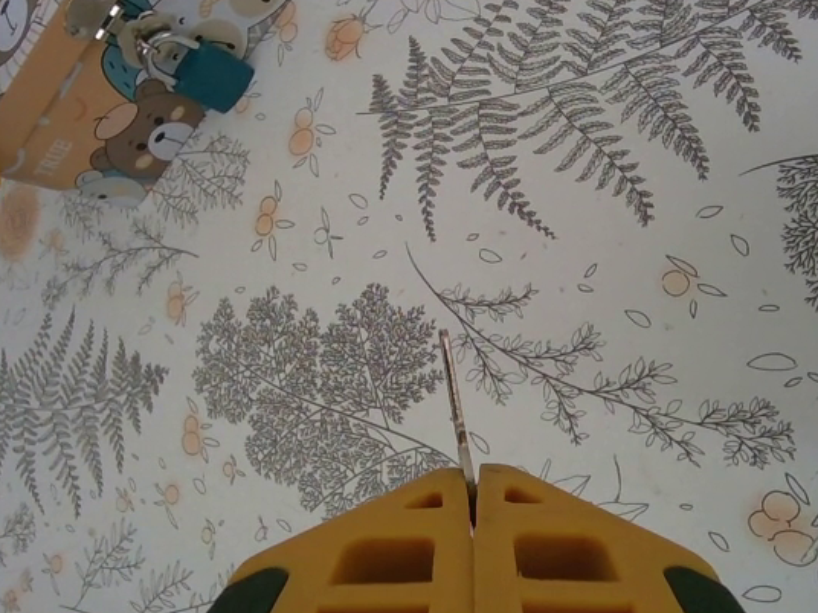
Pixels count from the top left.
Find the depth of the padlock. A rough figure will do. Spell it out.
Twenty-five centimetres
The padlock — how wide is it in reality? A rough figure will do. Spell it out.
Two centimetres
